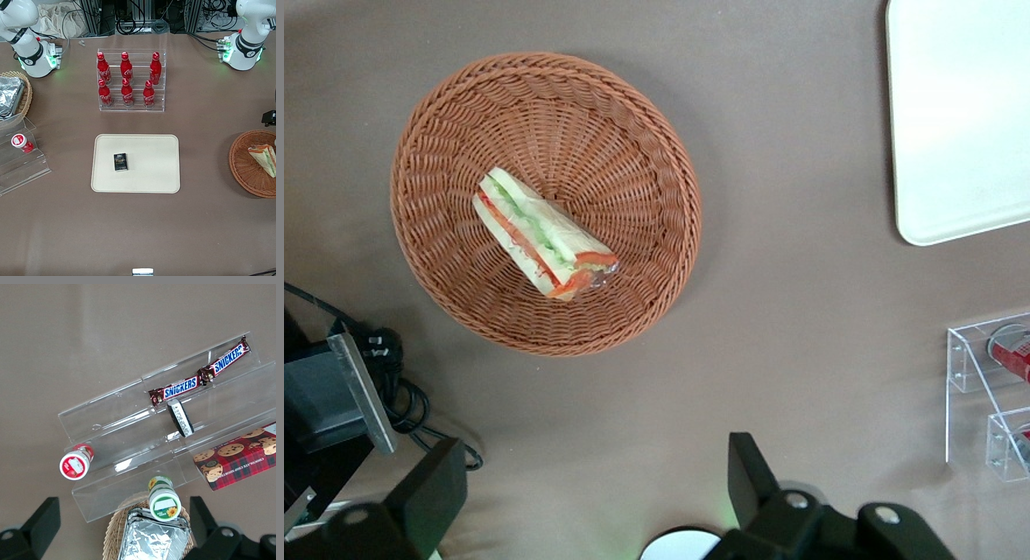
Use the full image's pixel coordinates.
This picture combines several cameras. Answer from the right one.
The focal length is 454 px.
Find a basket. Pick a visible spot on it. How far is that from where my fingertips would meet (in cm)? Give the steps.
Where the fingertips would meet: pixel (626, 431), depth ≈ 16.3 cm
Basket: pixel (623, 152), depth ≈ 44.9 cm
Ahead = object depth - fingertip depth = 44.9 - 16.3 = 28.6 cm
Right of the fingertips ≈ -2.5 cm
Down from the fingertips ≈ -18.5 cm
Total distance = √(ahead² + right² + down²) = √(28.6² + (-2.5)² + (-18.5)²) = 34.2 cm
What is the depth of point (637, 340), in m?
0.539
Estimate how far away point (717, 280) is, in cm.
51.2
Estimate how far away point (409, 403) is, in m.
0.550
